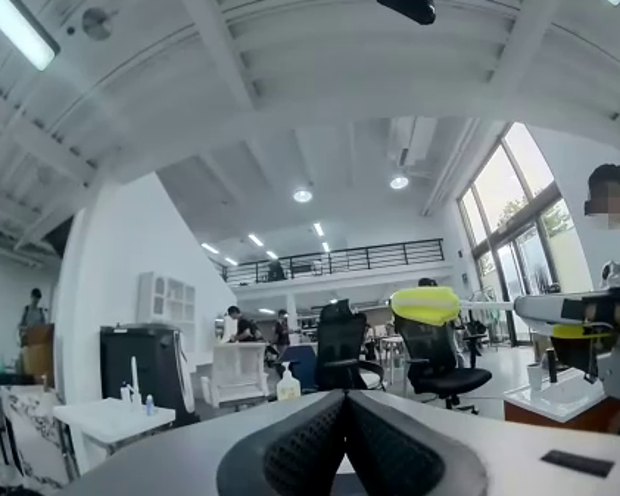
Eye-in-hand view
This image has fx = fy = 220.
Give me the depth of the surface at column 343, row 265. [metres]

6.8

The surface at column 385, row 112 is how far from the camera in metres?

1.4

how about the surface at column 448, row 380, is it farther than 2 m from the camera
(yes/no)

No

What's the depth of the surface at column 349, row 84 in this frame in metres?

1.4

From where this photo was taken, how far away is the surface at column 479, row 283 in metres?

5.0

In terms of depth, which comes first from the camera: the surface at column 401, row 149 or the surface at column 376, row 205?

surface at column 401, row 149

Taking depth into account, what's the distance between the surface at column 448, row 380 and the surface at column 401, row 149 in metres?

5.4

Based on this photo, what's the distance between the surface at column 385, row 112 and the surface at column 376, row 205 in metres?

5.9

